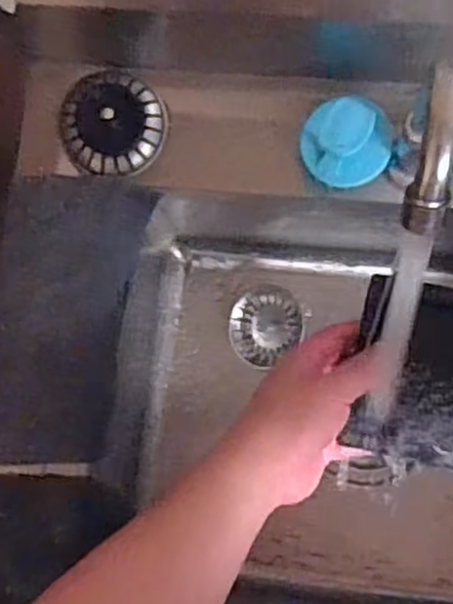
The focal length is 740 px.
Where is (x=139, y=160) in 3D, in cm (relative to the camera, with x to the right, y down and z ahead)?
(-6.1, -9.8, 51.9)

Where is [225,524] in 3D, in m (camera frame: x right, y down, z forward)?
(-0.001, 0.123, 0.402)

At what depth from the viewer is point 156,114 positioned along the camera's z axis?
0.52 m

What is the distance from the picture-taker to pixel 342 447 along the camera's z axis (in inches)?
19.68

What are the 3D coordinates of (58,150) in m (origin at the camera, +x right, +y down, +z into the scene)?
(-0.118, -0.106, 0.522)

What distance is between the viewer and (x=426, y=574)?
2.062 feet

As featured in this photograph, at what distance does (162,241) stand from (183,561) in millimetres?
356

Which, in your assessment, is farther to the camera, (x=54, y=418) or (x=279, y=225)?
(x=279, y=225)

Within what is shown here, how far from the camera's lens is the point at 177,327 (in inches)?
27.41

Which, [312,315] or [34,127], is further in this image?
[312,315]

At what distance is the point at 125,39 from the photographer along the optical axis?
517 millimetres

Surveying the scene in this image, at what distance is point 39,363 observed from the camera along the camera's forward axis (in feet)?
1.65

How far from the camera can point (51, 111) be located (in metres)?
0.52

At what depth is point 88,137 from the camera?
51.5 centimetres

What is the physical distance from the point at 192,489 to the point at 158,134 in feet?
0.83

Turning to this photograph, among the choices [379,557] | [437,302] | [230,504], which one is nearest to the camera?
[230,504]

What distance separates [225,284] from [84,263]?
0.21 meters

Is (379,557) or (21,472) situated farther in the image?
(379,557)

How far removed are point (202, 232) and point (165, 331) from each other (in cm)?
9.9

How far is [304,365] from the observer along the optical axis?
0.47m

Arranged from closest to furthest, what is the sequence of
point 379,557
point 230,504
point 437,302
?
point 230,504 → point 437,302 → point 379,557

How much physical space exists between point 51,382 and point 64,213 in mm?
119

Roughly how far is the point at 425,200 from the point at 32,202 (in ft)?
0.95
